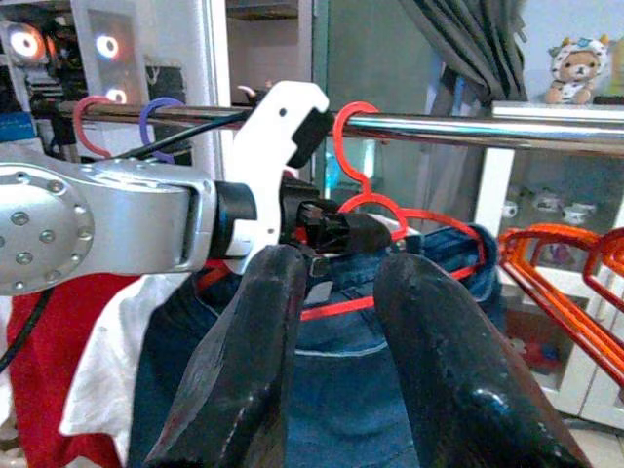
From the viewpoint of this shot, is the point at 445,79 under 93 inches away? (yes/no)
yes
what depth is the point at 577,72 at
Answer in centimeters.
96.3 centimeters
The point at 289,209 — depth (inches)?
9.6 inches
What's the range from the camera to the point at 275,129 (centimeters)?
23.8 centimeters
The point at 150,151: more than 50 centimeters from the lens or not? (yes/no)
no
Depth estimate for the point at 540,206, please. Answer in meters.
0.985 meters
